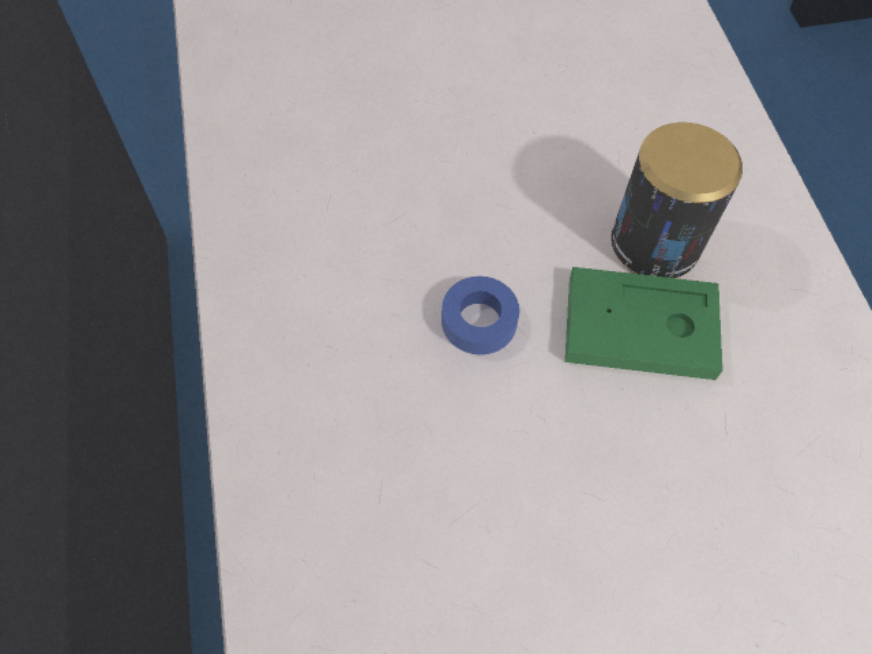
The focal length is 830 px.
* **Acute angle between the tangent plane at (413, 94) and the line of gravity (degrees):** 90°
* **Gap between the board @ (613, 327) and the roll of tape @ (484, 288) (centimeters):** 3.9 cm
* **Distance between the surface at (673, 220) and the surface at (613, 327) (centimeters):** 9.1 cm
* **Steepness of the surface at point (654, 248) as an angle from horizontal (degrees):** 90°
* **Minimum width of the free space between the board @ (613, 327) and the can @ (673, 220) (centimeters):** 0.5 cm
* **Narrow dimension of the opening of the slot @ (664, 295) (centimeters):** 1.2 cm
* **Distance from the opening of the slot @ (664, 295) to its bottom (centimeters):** 0.3 cm
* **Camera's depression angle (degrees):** 61°
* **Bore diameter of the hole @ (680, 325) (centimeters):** 2.2 cm
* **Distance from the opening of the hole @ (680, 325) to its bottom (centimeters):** 0.7 cm
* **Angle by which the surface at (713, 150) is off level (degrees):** 0°
